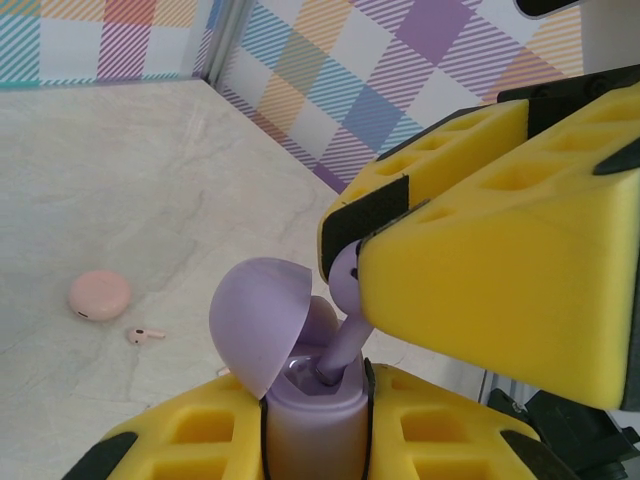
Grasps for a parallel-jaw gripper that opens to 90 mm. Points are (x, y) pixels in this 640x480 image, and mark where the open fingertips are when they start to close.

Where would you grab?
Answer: [[138, 323], [150, 352]]

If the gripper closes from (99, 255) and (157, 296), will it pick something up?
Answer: No

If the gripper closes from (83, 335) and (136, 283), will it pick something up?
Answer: Yes

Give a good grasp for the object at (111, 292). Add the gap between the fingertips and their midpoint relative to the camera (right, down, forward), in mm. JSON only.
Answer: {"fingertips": [[54, 294], [140, 305]], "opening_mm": 71, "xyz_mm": [-197, 54, 358]}

